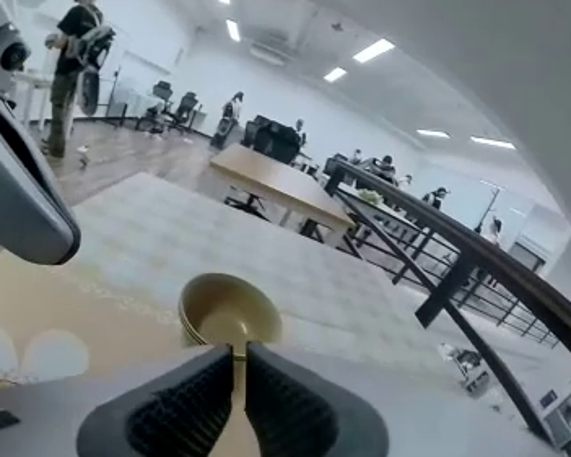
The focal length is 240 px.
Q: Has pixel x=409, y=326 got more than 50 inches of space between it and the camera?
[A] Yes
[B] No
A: B
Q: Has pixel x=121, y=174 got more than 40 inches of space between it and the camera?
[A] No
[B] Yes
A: B
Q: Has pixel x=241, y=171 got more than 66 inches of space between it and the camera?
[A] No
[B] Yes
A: A
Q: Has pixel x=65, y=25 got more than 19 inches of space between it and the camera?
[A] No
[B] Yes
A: B
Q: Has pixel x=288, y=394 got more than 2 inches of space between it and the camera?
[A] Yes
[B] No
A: A
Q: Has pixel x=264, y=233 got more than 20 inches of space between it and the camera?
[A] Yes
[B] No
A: A
